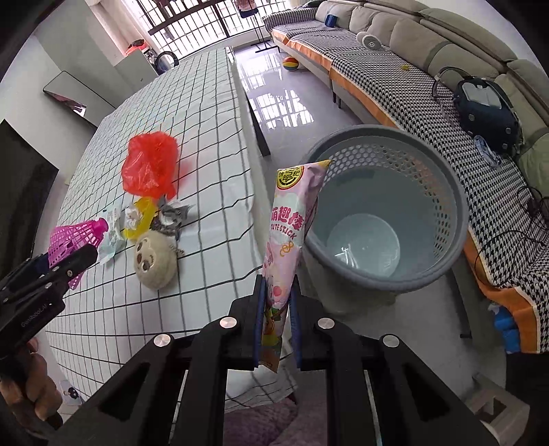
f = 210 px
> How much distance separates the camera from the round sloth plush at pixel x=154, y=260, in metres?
0.216
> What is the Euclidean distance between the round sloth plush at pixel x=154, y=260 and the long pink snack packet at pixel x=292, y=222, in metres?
0.191
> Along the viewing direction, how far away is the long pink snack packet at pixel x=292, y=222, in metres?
0.102
